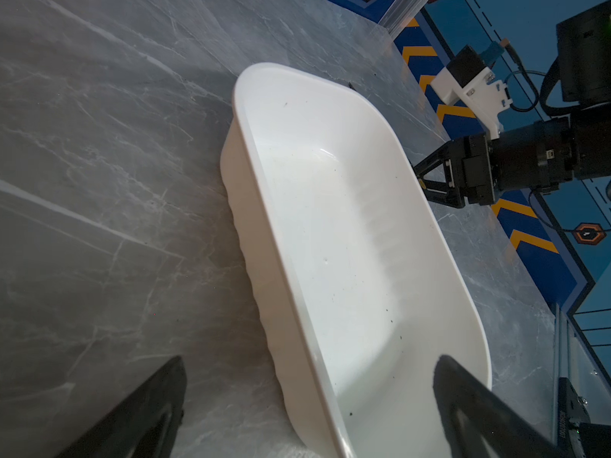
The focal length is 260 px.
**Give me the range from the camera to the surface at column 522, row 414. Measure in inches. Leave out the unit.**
12.2

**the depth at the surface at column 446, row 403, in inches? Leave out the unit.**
3.4

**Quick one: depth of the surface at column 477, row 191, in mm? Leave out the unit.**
258

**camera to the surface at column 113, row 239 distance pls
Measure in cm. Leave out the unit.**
14.3

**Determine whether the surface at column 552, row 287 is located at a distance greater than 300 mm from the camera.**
yes

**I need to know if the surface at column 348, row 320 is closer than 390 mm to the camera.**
yes

